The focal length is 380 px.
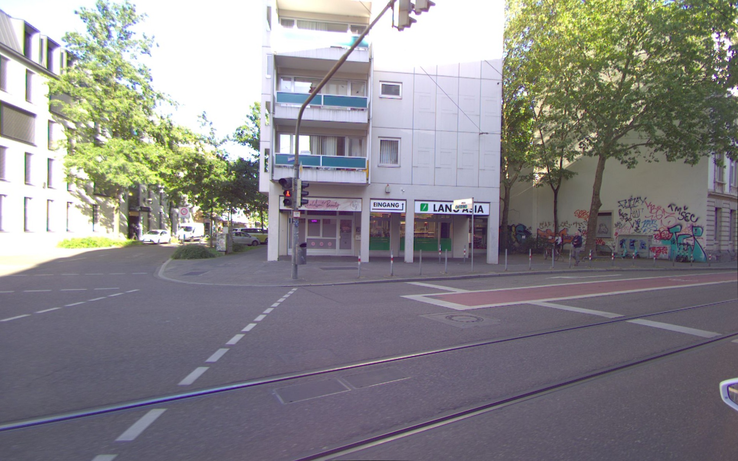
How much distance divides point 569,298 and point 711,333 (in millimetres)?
3218

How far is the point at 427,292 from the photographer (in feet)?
32.9

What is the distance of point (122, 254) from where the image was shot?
2211 centimetres

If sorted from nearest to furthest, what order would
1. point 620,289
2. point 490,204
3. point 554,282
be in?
point 620,289 < point 554,282 < point 490,204

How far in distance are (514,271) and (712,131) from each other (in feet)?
46.2

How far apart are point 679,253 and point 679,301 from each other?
2026 centimetres

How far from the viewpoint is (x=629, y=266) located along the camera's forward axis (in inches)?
793

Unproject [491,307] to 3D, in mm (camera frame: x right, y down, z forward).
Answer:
(2474, 1482, 7846)

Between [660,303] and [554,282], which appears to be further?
[554,282]

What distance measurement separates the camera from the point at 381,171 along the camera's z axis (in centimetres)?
1944

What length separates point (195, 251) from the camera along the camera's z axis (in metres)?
20.2

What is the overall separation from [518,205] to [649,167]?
35.7ft

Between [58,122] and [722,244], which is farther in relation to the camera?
[58,122]

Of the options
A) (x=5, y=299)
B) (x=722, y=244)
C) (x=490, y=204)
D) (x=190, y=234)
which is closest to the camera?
(x=5, y=299)

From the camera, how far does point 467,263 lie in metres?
18.8

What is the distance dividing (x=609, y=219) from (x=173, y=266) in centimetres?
3004

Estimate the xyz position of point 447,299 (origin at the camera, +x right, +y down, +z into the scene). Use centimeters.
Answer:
(178, 149, 891)

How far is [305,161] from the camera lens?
1765 centimetres

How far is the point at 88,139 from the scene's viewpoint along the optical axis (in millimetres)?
36461

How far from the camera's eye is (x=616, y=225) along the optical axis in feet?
94.8

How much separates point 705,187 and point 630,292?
21099 millimetres

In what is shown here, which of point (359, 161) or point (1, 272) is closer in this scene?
point (1, 272)

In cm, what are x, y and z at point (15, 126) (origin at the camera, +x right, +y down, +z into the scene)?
(-2646, -764, 2814)
